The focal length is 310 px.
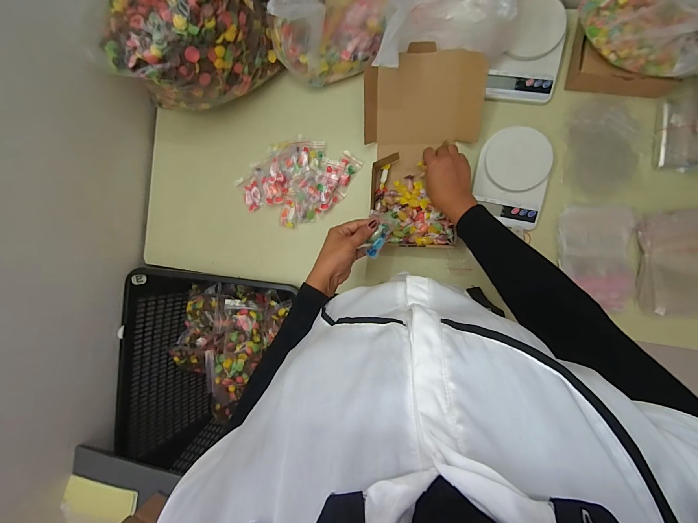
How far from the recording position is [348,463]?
19.9 centimetres

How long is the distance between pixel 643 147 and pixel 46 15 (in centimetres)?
106.0

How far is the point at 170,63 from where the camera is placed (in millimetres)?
498

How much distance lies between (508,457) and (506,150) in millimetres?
539

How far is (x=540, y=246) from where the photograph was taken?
0.592 meters

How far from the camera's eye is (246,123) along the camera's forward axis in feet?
2.265

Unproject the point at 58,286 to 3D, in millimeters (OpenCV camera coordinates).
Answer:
(-561, 49, 598)

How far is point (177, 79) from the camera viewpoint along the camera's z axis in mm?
523

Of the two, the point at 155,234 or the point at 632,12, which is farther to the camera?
the point at 155,234

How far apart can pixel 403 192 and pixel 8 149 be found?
2.269ft

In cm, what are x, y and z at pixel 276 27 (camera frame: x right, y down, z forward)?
(-13.5, -43.7, 57.8)

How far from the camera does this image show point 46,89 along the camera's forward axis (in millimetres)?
559

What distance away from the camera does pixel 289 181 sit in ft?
2.109

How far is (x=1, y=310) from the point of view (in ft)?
1.630

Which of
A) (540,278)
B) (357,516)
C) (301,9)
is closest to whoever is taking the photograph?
(357,516)

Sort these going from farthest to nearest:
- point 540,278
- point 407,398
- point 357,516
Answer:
point 540,278 → point 407,398 → point 357,516

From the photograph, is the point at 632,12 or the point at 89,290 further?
the point at 89,290

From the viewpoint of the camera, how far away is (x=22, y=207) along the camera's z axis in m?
0.546

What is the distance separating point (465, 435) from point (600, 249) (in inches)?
21.42

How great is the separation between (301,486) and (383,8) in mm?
699

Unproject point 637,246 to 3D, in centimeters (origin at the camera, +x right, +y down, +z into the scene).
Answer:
(51.8, -2.7, 55.6)

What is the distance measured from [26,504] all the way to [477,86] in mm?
1065

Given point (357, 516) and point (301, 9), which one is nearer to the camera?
point (357, 516)
